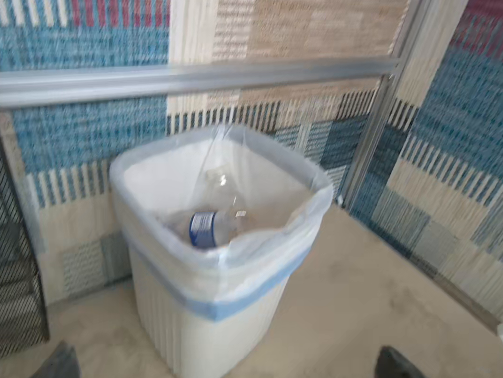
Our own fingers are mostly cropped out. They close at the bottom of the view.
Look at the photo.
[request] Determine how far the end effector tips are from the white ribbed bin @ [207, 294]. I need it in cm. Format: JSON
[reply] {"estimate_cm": 23.8}
